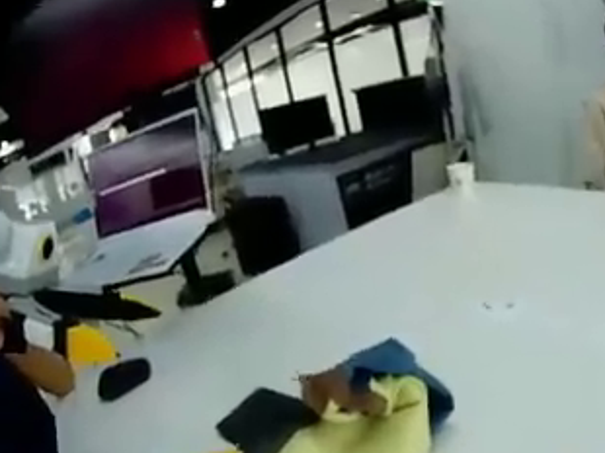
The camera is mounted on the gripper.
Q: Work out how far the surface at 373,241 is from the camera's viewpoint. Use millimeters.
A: 873 mm.
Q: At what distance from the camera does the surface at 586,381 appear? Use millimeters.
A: 330 mm.
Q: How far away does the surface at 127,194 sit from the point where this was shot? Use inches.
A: 37.1 in.
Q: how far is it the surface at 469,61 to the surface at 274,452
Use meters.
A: 2.620 m.
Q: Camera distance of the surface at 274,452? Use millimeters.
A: 362 mm.
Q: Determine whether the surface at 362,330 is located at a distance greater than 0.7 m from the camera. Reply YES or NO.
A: NO.
